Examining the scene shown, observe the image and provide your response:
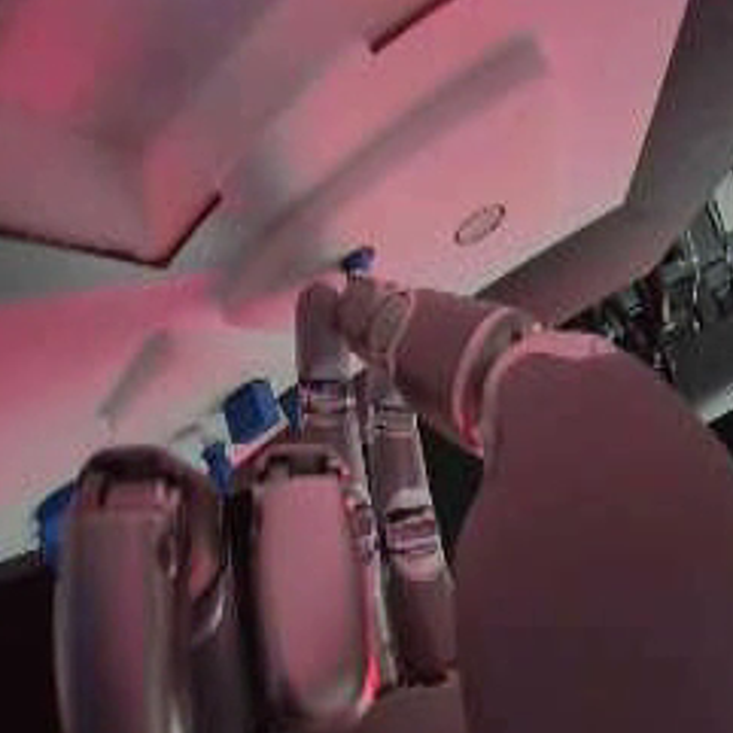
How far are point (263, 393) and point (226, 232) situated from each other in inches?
3.61

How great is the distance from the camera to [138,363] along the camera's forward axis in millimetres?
130

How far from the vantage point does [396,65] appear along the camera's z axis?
0.075 metres

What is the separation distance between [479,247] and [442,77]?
0.338ft

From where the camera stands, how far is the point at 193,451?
22.8 cm

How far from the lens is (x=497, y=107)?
9.8cm

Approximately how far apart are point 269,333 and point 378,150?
80 millimetres

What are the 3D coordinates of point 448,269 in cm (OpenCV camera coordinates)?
(3.7, -3.6, 18.6)

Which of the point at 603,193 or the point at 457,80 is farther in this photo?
the point at 603,193

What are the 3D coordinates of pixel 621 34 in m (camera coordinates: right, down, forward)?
(0.063, -0.076, 0.085)

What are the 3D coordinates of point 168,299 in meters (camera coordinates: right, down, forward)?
(-0.056, -0.016, 0.112)

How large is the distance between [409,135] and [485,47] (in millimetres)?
25

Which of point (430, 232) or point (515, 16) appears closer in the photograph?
point (515, 16)

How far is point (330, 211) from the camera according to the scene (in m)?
0.111

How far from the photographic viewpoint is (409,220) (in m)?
0.132

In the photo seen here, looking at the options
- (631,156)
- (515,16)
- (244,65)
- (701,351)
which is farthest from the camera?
(701,351)

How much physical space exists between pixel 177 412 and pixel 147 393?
29 millimetres

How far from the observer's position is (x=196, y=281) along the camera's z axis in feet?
0.370

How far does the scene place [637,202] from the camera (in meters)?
0.224

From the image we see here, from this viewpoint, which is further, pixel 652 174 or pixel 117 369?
pixel 652 174

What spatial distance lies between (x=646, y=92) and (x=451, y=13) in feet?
0.322

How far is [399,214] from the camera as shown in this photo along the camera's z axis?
4.97 inches

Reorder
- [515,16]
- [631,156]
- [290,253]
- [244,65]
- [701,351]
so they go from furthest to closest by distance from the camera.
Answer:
1. [701,351]
2. [631,156]
3. [290,253]
4. [515,16]
5. [244,65]
